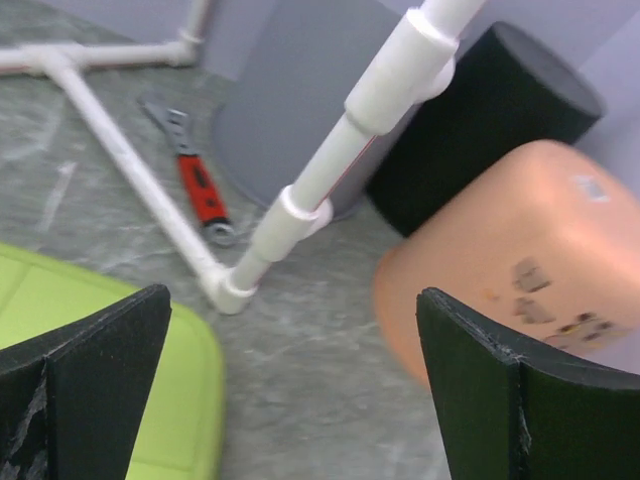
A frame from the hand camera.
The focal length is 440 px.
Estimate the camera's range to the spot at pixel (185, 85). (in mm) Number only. 629
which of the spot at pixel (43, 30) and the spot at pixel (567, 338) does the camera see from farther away spot at pixel (43, 30)
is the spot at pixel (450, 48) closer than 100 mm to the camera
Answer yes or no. No
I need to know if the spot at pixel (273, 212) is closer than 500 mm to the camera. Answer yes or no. Yes
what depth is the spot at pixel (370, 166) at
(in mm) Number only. 554
